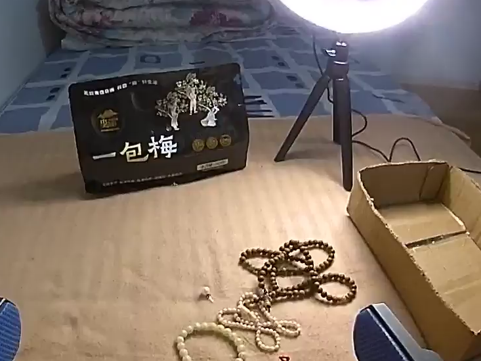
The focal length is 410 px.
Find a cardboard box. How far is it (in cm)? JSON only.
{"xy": [467, 273], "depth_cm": 37.9}
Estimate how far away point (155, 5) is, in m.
1.146
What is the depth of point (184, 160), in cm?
54.4
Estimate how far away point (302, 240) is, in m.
0.456
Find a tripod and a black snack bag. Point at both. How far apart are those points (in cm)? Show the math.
Tripod: pixel (336, 75), depth ≈ 51.3 cm
Black snack bag: pixel (172, 125), depth ≈ 53.2 cm
Offset in the image plane ≈ 23.6 cm
Depth offset = 53.2 − 51.3 = 1.9 cm
Distance = √(offset in the image plane² + depth offset²) = √(23.6² + 1.9²) = 23.7 cm
